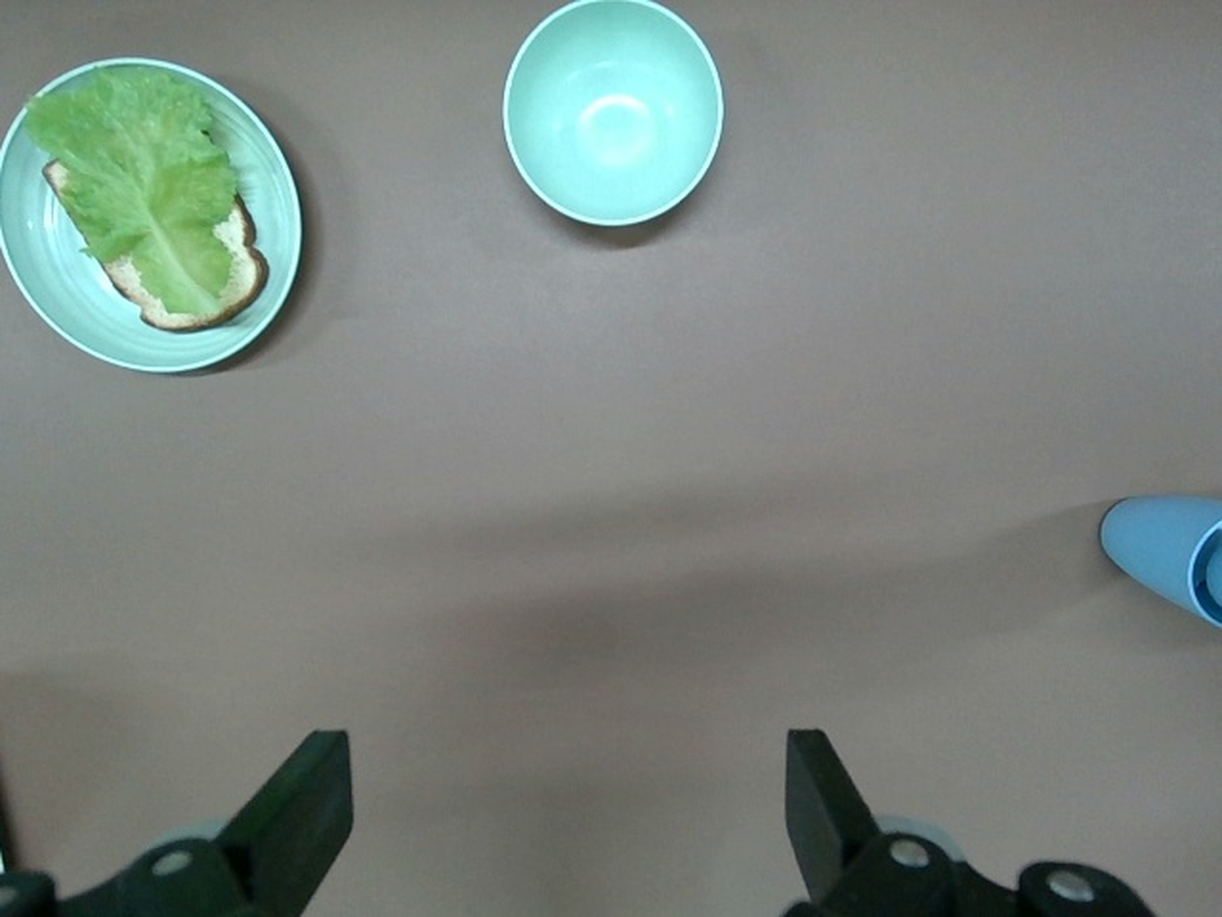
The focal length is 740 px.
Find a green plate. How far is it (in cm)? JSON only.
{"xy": [65, 285], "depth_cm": 50.6}
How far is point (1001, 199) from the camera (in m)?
0.513
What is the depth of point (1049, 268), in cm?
52.0
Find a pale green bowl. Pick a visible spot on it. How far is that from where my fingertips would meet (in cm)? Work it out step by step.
Where the fingertips would meet: pixel (570, 746), depth ≈ 16.4 cm
Pale green bowl: pixel (613, 86), depth ≈ 48.8 cm
Ahead = object depth - fingertip depth = 48.8 - 16.4 = 32.4 cm
Right of the fingertips ≈ 0.8 cm
Down from the fingertips ≈ -31.4 cm
Total distance = sqrt(ahead^2 + right^2 + down^2) = sqrt(32.4^2 + 0.8^2 + (-31.4)^2) = 45.1 cm
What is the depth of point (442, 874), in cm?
58.9
